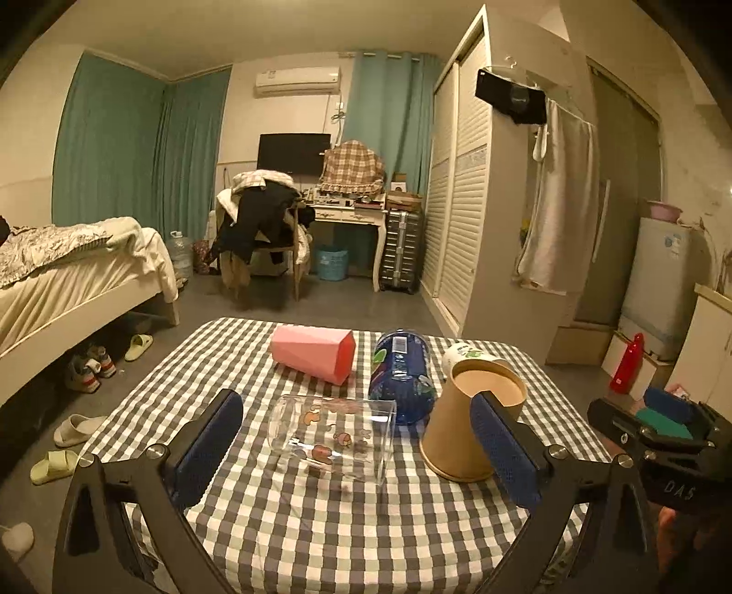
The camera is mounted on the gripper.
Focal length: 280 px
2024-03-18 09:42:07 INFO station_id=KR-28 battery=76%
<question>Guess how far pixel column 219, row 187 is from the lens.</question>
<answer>2.67 meters.</answer>
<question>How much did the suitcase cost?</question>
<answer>Can't tell from the photo</answer>
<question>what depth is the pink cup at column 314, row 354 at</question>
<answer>0.32 meters.</answer>
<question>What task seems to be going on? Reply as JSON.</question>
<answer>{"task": "handling containers on a table with a gripper"}</answer>
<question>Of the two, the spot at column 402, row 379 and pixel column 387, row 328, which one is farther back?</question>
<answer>Pixel column 387, row 328.</answer>
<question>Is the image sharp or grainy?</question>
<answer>Somewhat soft and grainy</answer>
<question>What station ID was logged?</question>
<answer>The logged station ID is KR-28.</answer>
